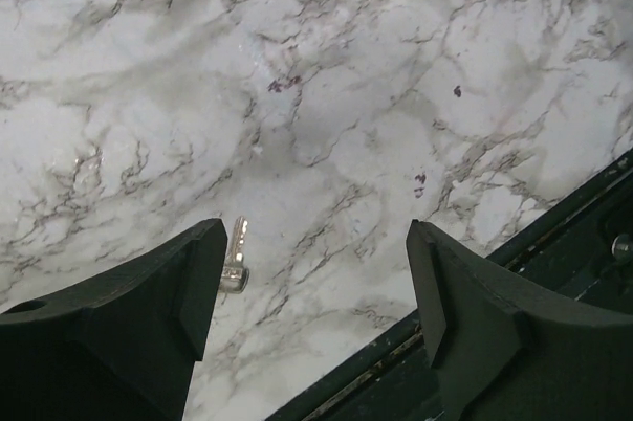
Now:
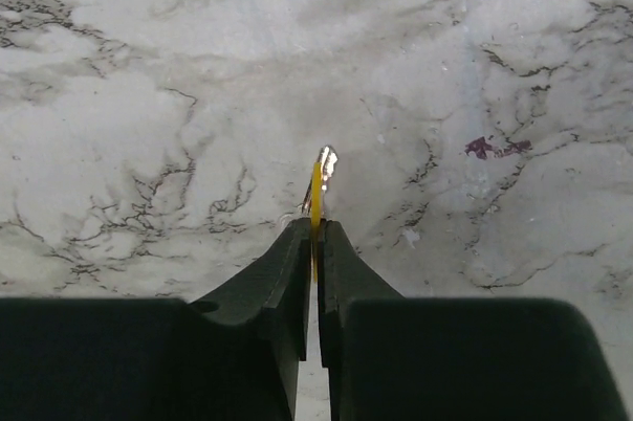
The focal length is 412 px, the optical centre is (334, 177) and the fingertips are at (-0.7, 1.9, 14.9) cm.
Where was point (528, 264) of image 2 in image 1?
[326, 143]
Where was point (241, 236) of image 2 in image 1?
[150, 188]
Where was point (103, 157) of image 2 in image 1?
[23, 167]
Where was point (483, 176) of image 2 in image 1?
[283, 101]
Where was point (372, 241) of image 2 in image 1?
[235, 161]
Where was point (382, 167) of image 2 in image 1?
[225, 113]
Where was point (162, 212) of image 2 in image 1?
[85, 192]
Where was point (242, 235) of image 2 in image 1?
[150, 187]
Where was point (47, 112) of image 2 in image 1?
out of view
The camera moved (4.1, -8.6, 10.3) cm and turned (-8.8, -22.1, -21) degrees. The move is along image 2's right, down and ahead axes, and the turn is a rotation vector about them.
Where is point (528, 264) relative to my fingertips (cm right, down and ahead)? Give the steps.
In image 1: (326, 143)
Lens distortion: small
Corrected for the turn = (326, 143) rotated by (8.8, 22.1, 21) degrees = (518, 104)
Parallax in y = 104 − 264 = -160 px
Pixels from centre = 104 − 177 = -73 px
Depth = (focal length × move down − pixels from centre × move ahead) ÷ parallax = (412 × (-8.6) − (-73) × 10.3) ÷ (-160) = (-3543.2 − (-751.9)) ÷ (-160) = -2791.3 ÷ (-160) = 17.4 cm
Right of the camera = (x − centre x) × depth ÷ focal length = (528 − 334) × 17.4 ÷ 412 = 8.2 cm
Down from the camera = (y − centre y) × depth ÷ focal length = (264 − 177) × 17.4 ÷ 412 = 3.7 cm
Offset = (right, down, depth) − fingertips = (8.2, 3.7, 17.4) − (-0.7, 1.9, 14.9) = (8.9, 1.8, 2.5) cm
Between the fingers? no
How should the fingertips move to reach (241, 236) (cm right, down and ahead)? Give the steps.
In image 1: (150, 188)
Lens distortion: small
Corrected for the turn = (150, 188) rotated by (8.8, 22.1, 21) degrees = (334, 92)
Parallax in y = 92 − 236 = -144 px
Pixels from centre = 92 − 177 = -85 px
Depth = (focal length × move down − pixels from centre × move ahead) ÷ parallax = (412 × (-8.6) − (-85) × 10.3) ÷ (-144) = (-3543.2 − (-875.5)) ÷ (-144) = -2667.7 ÷ (-144) = 18.5 cm
Right of the camera = (x − centre x) × depth ÷ focal length = (241 − 334) × 18.5 ÷ 412 = -4.2 cm
Down from the camera = (y − centre y) × depth ÷ focal length = (236 − 177) × 18.5 ÷ 412 = 2.6 cm
Offset = (right, down, depth) − fingertips = (-4.2, 2.6, 18.5) − (-0.7, 1.9, 14.9) = (-3.5, 0.7, 3.6) cm
Between the fingers? no
